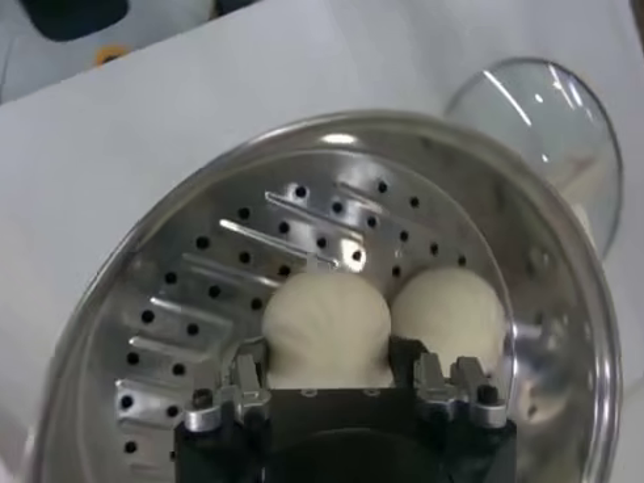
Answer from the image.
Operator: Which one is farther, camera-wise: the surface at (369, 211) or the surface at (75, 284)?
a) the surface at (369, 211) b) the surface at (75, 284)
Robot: b) the surface at (75, 284)
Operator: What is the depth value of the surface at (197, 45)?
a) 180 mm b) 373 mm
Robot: b) 373 mm
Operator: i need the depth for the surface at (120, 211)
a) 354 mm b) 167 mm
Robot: a) 354 mm
